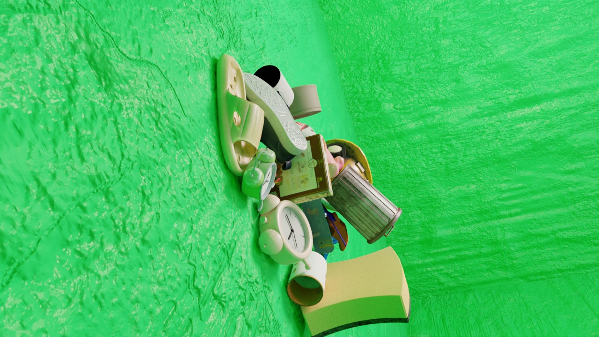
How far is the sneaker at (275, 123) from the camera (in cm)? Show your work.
Opposite edges: (243, 72), (291, 159)
True size across the view ≈ 22.4 cm
Size in the image = √((291 - 243)² + (159 - 72)²) = 99 px
Focal length ≈ 430 px
Distance = focal length · true size / size in the image = 430 · 22.4 / 99 = 97.3 cm
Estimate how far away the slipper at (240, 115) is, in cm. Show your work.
Opposite edges: (230, 55), (237, 176)
True size across the view ≈ 23.9 cm
Size in the image = √((237 - 230)² + (176 - 55)²) = 121 px
Distance = focal length · true size / size in the image = 430 · 23.9 / 121 = 84.9 cm
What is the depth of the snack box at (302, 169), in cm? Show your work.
Opposite edges: (306, 137), (306, 202)
True size across the view ≈ 15.0 cm
Size in the image = 202 - 137 = 65 px
Distance = focal length · true size / size in the image = 430 · 15.0 / 65 = 99.2 cm
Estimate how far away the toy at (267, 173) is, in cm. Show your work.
Opposite edges: (260, 148), (265, 197)
True size across the view ≈ 10.8 cm
Size in the image = √((265 - 260)² + (197 - 148)²) = 49 px
Distance = focal length · true size / size in the image = 430 · 10.8 / 49 = 94.8 cm
